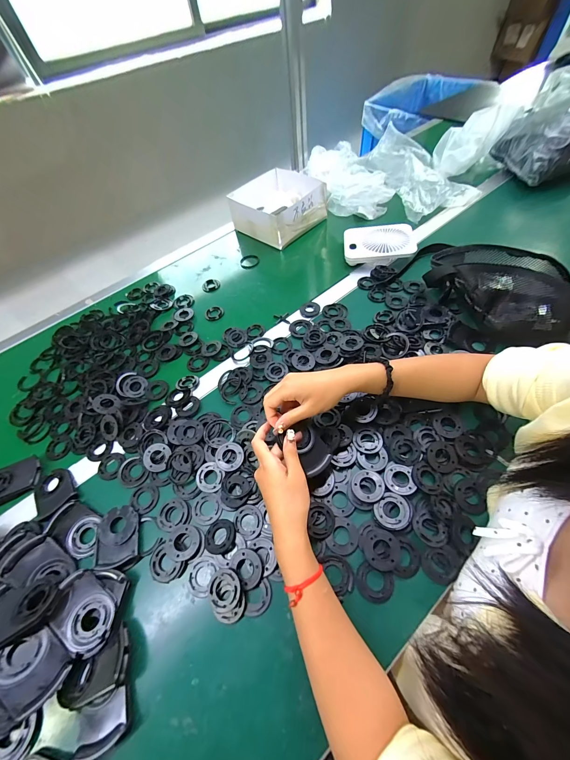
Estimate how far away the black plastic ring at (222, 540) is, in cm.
39.8
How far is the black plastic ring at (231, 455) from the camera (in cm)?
44.5
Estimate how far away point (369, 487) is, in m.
0.401
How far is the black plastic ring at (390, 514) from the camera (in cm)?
38.6
